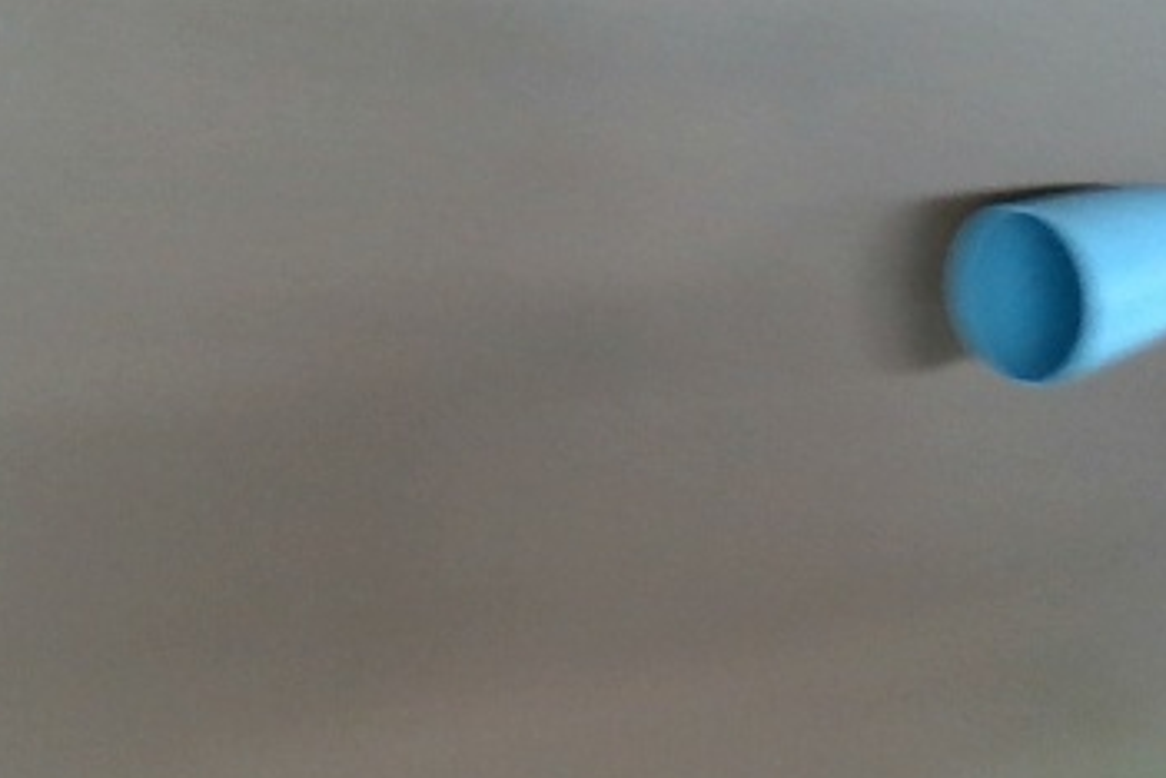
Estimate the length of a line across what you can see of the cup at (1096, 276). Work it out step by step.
Physical size ≈ 7.6 cm
Opposite edges: (1078, 186), (1113, 362)
Apparent size = sqrt((1113 - 1078)^2 + (362 - 186)^2) = 179 px
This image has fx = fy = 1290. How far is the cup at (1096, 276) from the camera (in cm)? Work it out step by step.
Depth = focal length * physical size / apparent size = 1290 * 7.6 / 179 = 54.8 cm
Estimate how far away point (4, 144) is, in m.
0.40
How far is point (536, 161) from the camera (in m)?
0.47
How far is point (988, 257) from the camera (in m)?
0.55
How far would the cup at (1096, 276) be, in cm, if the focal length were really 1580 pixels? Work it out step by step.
Depth = focal length * physical size / apparent size = 1580 * 7.6 / 179 = 67.1 cm
